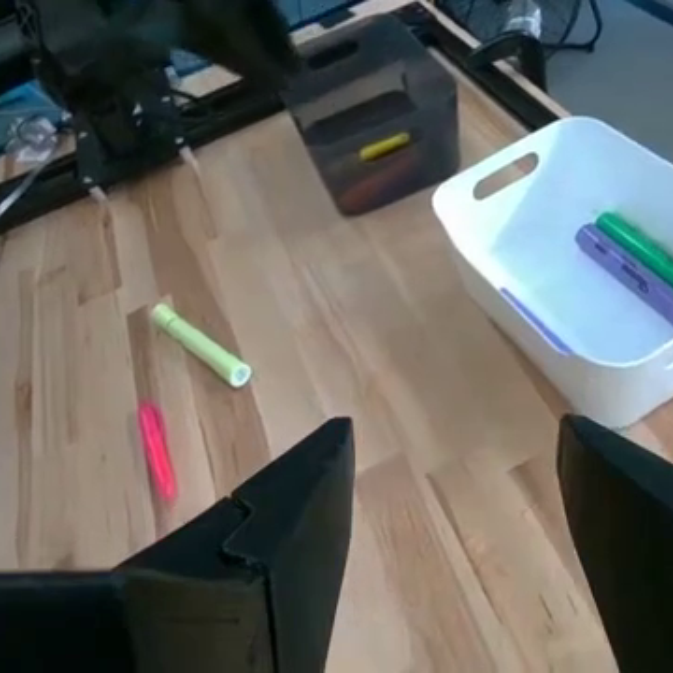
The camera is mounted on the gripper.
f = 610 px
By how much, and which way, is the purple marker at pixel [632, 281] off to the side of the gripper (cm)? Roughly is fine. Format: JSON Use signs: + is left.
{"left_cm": -15}

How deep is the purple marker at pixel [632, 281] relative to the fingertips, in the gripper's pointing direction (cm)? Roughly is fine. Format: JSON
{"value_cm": 31}

